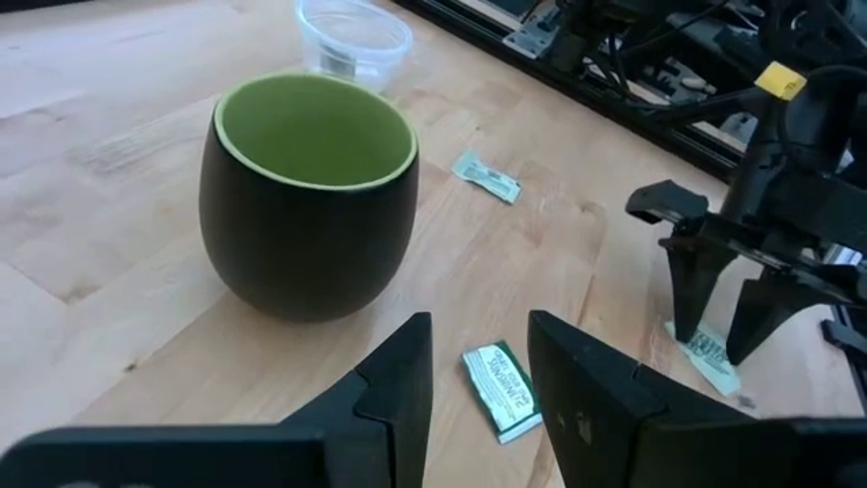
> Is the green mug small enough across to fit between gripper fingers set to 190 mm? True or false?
True.
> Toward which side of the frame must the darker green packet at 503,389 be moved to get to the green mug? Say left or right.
left
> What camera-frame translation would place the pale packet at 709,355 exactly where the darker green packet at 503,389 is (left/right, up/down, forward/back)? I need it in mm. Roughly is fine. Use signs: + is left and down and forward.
[166, 0, -76]
